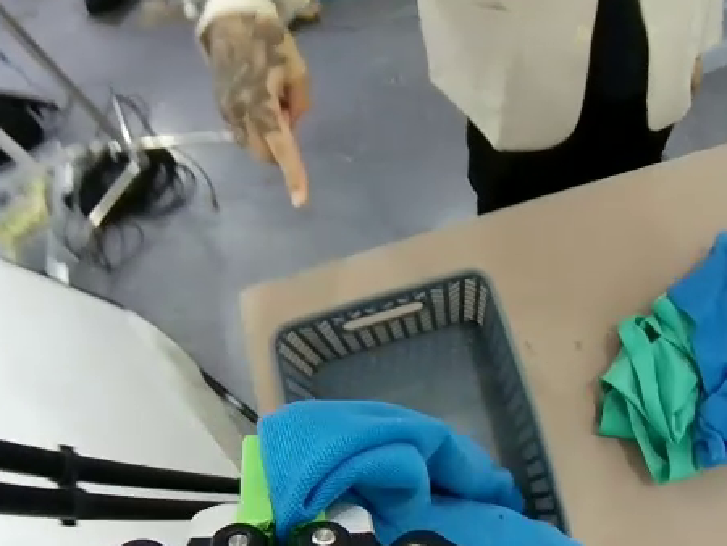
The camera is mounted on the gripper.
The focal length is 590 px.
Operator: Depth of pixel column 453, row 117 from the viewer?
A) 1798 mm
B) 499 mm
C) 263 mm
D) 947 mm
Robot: A) 1798 mm
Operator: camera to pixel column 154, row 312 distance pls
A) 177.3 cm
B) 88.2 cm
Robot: A) 177.3 cm
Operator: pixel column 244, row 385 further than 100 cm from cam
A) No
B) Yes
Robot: B) Yes
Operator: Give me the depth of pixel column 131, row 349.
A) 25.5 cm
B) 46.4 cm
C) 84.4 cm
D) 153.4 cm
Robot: D) 153.4 cm
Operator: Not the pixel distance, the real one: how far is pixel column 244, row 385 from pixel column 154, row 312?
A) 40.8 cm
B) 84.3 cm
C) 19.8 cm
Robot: A) 40.8 cm
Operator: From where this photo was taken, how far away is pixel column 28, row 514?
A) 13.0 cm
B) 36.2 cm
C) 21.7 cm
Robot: B) 36.2 cm
